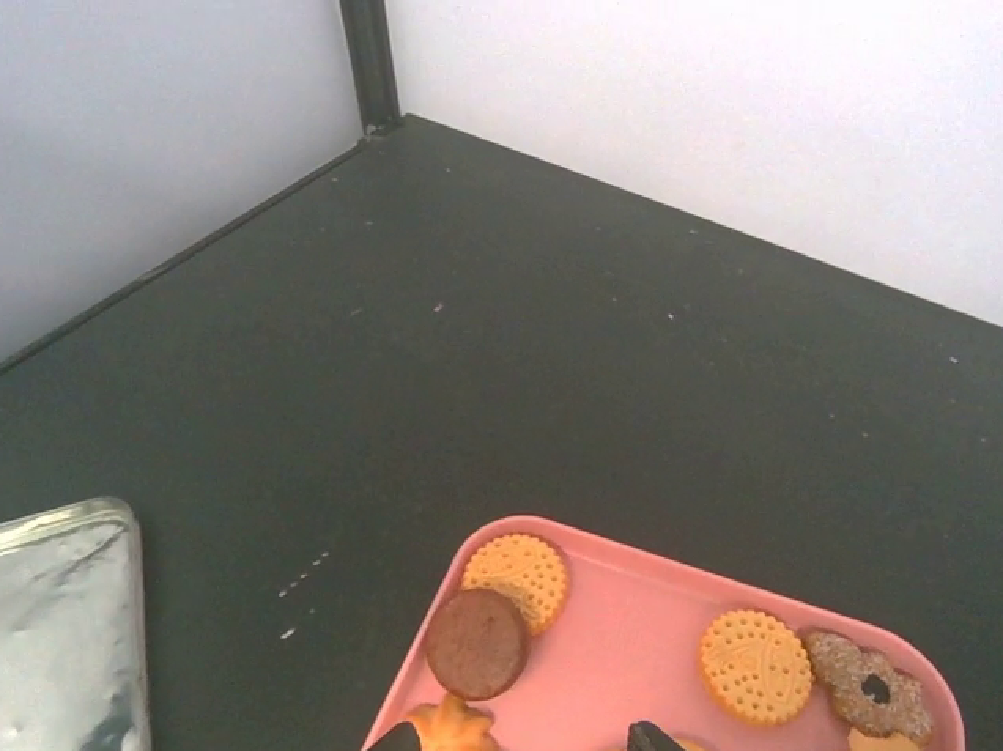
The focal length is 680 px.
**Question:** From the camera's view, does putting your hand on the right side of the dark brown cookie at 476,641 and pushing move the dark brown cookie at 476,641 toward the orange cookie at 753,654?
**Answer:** no

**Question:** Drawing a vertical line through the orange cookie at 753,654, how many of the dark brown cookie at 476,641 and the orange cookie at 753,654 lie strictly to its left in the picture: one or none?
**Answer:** one

